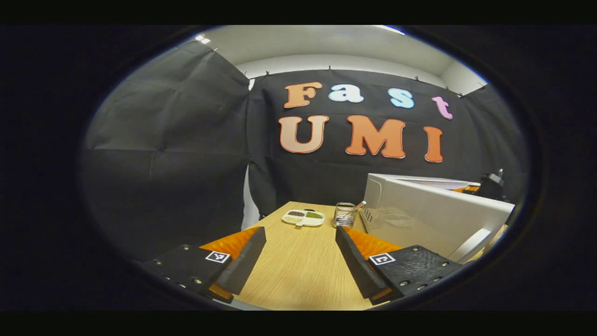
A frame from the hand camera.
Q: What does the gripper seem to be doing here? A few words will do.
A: Reaching toward items on a table
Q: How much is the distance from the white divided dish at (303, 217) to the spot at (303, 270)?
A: about 0.352 m
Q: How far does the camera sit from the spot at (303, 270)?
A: about 0.283 m
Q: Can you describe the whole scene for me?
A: A fisheye view looks past two black and orange gripper fingers, each with a square marker, over a light wood surface. On it are a pale divided dish, a small clear container and a large white boxy object to the right. Behind them, black cloth hangs with colorful letters spelling "Fast UMI".
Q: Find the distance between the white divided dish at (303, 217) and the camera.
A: about 0.633 m
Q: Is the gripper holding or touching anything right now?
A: No, its jaws are open and there is nothing between them.
